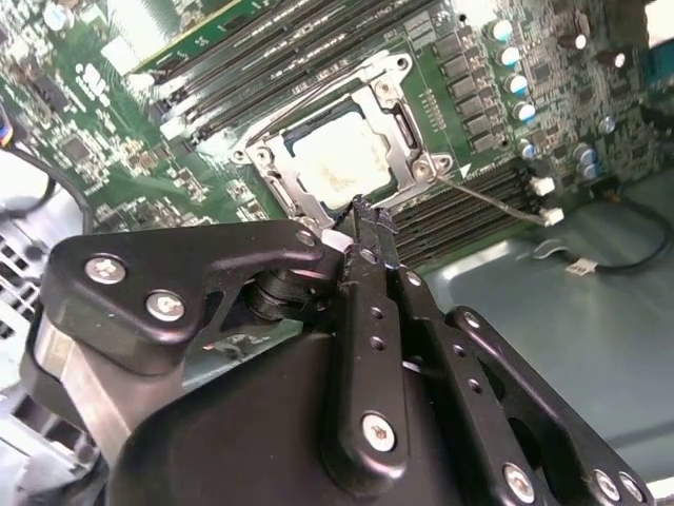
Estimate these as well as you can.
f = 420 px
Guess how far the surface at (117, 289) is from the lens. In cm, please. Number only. 6.7
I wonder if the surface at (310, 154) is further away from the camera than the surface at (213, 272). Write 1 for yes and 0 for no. 1
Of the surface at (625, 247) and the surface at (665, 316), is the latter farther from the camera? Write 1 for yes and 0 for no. 0
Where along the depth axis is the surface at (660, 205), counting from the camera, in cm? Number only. 20.8
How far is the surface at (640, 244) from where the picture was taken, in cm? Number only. 20.0
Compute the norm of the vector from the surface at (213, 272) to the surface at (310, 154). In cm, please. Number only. 13.9
